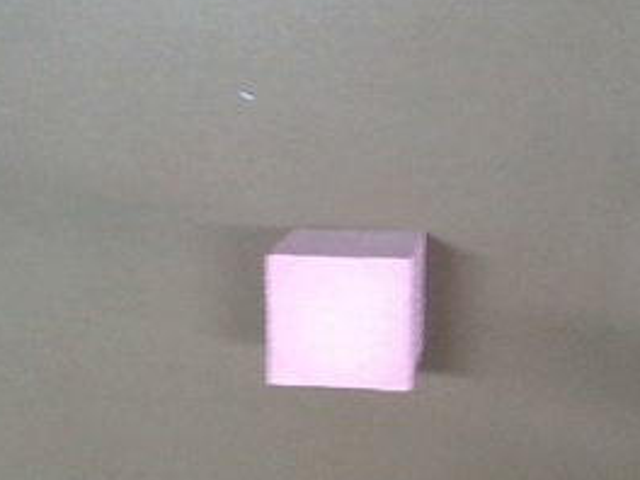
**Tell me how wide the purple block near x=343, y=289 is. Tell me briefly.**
The purple block near x=343, y=289: about 6.8 centimetres.

